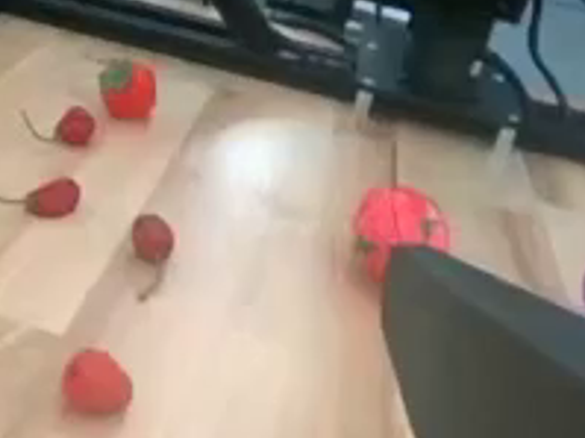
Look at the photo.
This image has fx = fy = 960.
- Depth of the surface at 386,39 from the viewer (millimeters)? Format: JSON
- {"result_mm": 848}
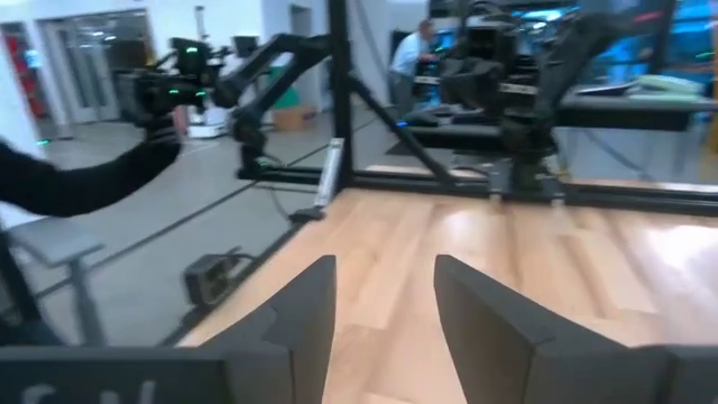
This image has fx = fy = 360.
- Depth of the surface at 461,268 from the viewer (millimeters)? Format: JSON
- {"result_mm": 94}
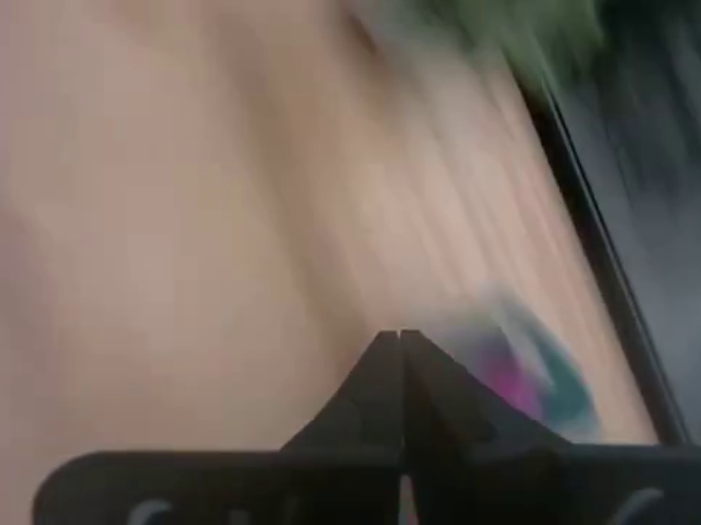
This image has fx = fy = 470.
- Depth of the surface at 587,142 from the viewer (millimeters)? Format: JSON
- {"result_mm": 399}
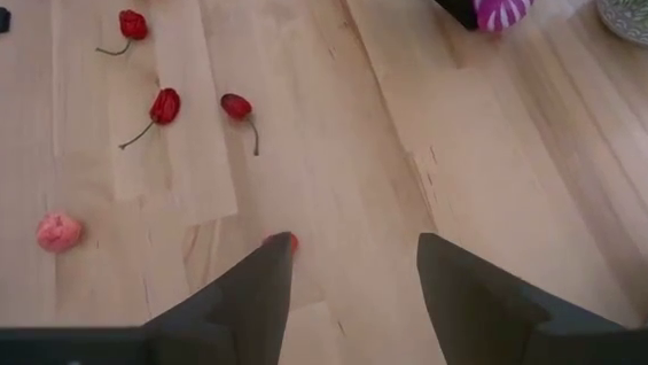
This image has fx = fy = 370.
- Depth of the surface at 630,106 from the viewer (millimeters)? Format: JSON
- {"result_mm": 314}
